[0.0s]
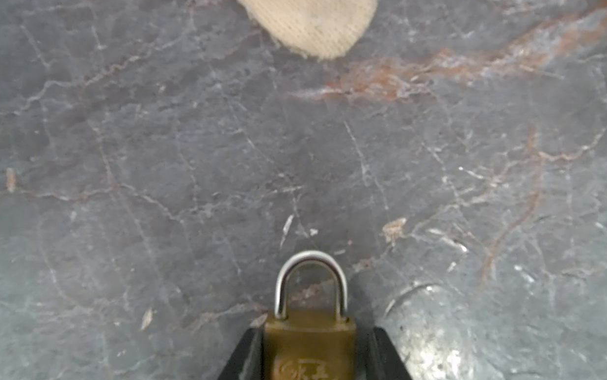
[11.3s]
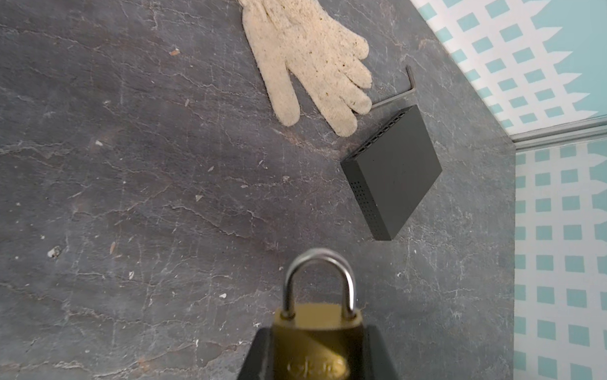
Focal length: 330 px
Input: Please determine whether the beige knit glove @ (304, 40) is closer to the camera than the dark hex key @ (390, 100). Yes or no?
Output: yes
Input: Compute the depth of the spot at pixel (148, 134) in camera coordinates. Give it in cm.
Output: Depth: 24.7cm.
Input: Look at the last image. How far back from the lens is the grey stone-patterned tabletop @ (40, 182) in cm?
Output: That's 20.6cm.
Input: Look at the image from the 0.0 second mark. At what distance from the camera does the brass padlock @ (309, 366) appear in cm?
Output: About 9.2cm.
